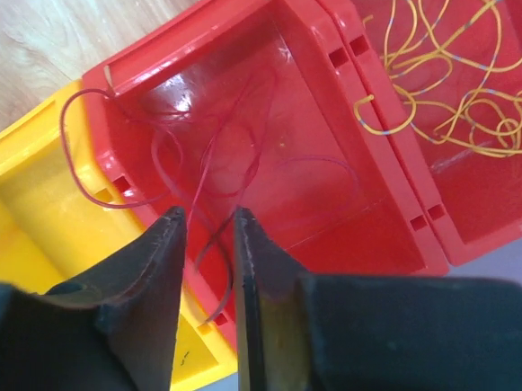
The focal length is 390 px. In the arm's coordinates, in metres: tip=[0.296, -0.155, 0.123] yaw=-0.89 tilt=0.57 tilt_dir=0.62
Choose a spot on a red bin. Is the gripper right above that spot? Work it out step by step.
Red bin: pixel (346, 229)
Spot straight below the gripper: (205, 149)
Error right in the image ≈ 0.094 m
Error up in the image ≈ -0.053 m
Image right, in the arm's axes = (cos(yaw), sin(yaw)) = (cos(-0.89), sin(-0.89)) = (0.629, -0.777)
Image up, in the arm's axes = (-sin(yaw), cos(yaw)) = (0.777, 0.629)
Move = error right · image right + error up · image up = 0.094 · (0.629, -0.777) + (-0.053) · (0.777, 0.629) = (0.018, -0.106) m
New position = tip + move = (0.296, -0.155) + (0.018, -0.106) = (0.314, -0.261) m
Length of the move = √(0.018² + (-0.106)²) = 0.108 m
Lined up (within 0.02 m)? 0.108 ≥ 0.02, so no
